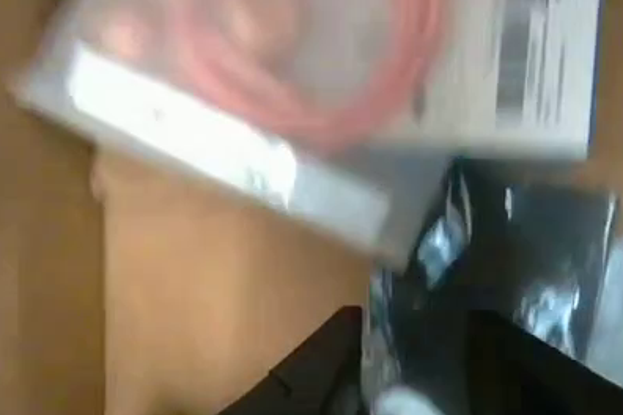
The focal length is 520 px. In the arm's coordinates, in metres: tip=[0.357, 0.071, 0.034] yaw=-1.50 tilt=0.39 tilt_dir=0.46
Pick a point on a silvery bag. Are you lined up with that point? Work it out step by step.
Silvery bag: at (496, 257)
Going straight down, the gripper lands at: (423, 304)
Gap right in the image ≈ 0.020 m
Gap up in the image ≈ 0.015 m
Image right, in the arm's axes = (cos(yaw), sin(yaw)) = (cos(-1.50), sin(-1.50)) = (0.071, -0.997)
Image up, in the arm's axes = (-sin(yaw), cos(yaw)) = (0.997, 0.071)
Move = gap right * image right + gap up * image up = 0.020 * (0.071, -0.997) + 0.015 * (0.997, 0.071) = (0.016, -0.019) m
Target = tip + move = (0.357, 0.071) + (0.016, -0.019) = (0.373, 0.052) m
Distance to move = sqrt(0.016^2 + (-0.019)^2) = 0.025 m
Lined up (within 0.02 m)? 0.025 >= 0.02, so no
